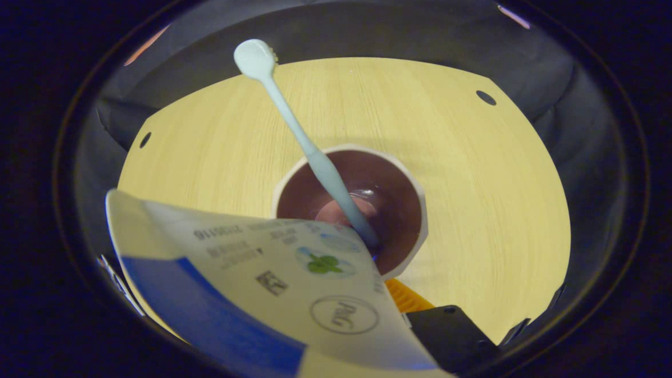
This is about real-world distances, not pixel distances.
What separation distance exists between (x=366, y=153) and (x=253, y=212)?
5.96 inches

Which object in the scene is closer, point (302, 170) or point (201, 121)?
point (302, 170)

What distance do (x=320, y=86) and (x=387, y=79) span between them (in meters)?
0.125

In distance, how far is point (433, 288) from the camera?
6.10 inches

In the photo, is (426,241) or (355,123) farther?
(355,123)

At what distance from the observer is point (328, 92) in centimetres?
26.1

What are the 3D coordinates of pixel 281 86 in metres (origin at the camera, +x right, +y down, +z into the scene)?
(-0.104, -0.211, 0.275)

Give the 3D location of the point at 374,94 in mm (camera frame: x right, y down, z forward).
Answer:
(59, -173, 255)

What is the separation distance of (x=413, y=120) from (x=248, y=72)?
22.9 cm

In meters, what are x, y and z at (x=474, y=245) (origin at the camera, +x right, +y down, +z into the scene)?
(0.167, 0.079, 0.167)

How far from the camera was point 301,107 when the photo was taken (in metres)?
0.249

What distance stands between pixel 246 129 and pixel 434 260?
0.317 meters

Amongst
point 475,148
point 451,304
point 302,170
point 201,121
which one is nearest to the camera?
point 302,170

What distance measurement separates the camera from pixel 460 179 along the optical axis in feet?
0.646

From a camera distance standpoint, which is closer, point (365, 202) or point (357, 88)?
point (365, 202)

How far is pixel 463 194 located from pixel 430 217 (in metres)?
0.062

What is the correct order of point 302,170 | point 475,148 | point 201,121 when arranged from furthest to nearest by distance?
point 201,121, point 475,148, point 302,170

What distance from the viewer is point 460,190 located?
192mm

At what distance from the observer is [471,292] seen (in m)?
0.145

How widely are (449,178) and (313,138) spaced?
183 millimetres

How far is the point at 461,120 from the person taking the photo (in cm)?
23.2

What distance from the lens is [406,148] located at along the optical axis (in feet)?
0.706

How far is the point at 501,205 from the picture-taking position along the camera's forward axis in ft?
0.590
